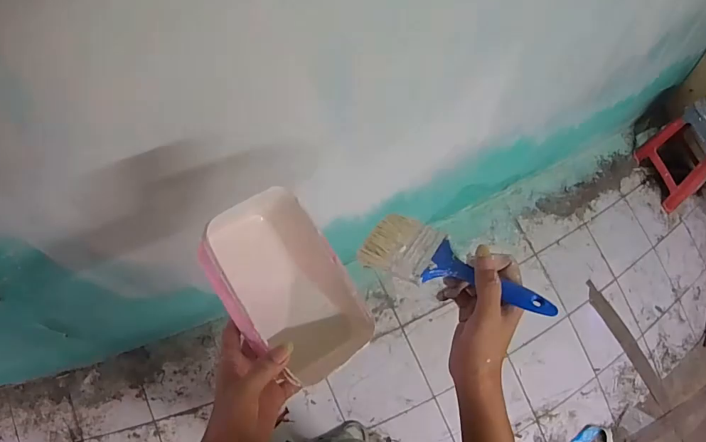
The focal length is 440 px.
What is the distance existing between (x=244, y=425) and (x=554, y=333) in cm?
142.1

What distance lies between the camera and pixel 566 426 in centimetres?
134.1

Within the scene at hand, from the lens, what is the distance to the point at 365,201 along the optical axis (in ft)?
3.44

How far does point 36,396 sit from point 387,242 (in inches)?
60.24

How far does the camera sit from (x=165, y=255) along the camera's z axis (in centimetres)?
85.2

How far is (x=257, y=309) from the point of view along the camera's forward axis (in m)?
0.46

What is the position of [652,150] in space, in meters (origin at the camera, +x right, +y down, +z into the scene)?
(1.429, -0.299, 1.690)

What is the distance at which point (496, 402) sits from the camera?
1.266 ft

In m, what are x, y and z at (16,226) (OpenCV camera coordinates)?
(-0.532, 0.015, 0.550)

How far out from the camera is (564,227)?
1.65 m

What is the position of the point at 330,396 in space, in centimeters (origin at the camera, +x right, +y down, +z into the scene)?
(-5.7, 57.0, 134.3)

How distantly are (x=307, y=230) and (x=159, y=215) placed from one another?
0.40 metres

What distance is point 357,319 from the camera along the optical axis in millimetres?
449

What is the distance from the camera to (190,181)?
66.4cm

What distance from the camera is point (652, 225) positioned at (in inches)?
66.03
